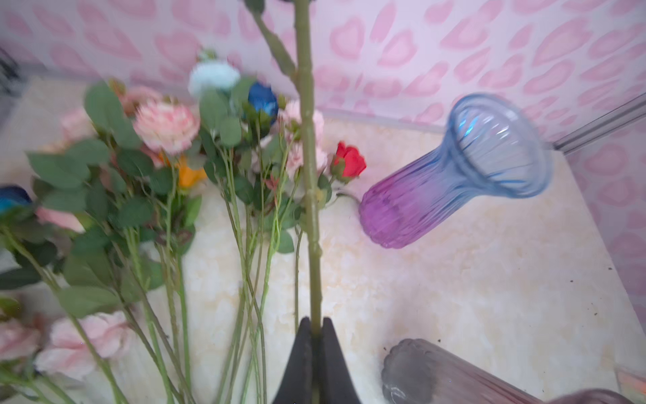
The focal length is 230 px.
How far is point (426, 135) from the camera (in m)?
0.492
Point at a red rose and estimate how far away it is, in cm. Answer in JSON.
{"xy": [348, 156], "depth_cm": 37.2}
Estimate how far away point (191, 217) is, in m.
0.310
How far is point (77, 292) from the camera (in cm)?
24.7
